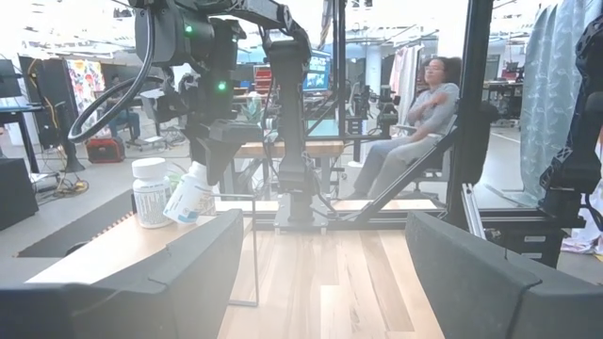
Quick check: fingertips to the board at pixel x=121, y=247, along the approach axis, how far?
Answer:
around 23.7 cm
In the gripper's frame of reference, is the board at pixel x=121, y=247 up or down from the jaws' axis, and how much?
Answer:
16.9 cm down
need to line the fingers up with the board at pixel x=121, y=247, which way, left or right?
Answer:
left
